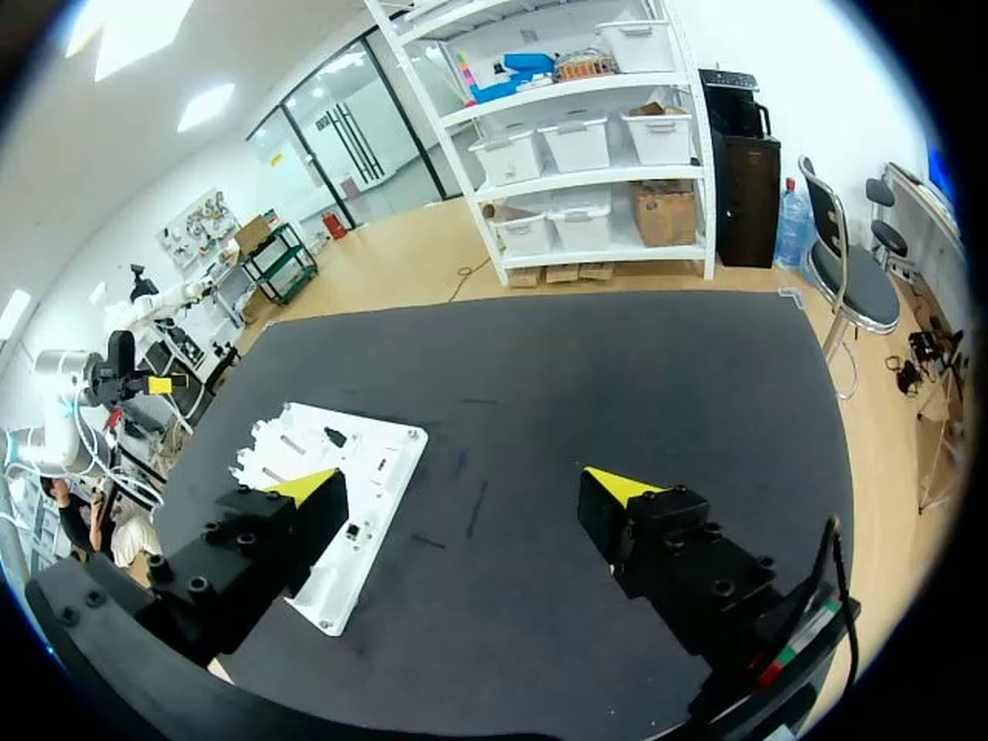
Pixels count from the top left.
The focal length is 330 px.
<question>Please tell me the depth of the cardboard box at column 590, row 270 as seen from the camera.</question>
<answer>148.3 cm</answer>
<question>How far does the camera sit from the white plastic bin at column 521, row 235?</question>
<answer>150.2 cm</answer>
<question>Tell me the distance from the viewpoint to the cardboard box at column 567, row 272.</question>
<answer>154.6 cm</answer>
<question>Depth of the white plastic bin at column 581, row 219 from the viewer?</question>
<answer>131.4 cm</answer>
